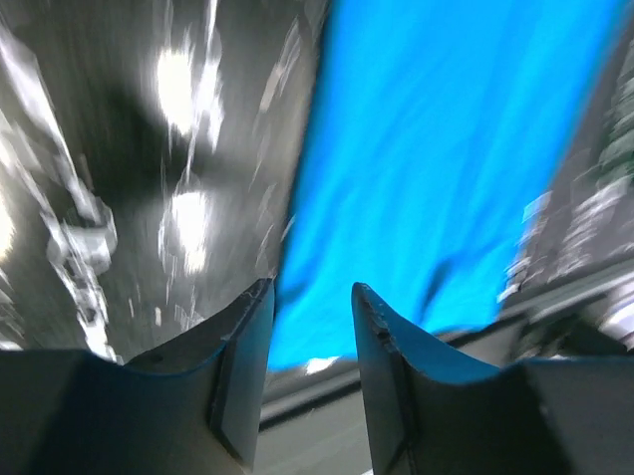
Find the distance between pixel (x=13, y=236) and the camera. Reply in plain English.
I'd estimate 16.1cm.
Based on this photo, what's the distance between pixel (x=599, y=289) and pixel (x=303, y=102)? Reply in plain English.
~48.9cm
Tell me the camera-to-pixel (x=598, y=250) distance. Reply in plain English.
It's roughly 44.7cm from the lens.
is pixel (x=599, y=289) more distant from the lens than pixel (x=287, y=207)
yes
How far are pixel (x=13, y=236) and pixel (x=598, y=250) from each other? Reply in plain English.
Roughly 53.8cm.
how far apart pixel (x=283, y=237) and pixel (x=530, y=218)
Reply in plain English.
Best guess: 24.0cm.
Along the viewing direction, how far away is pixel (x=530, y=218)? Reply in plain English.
About 34.3cm.
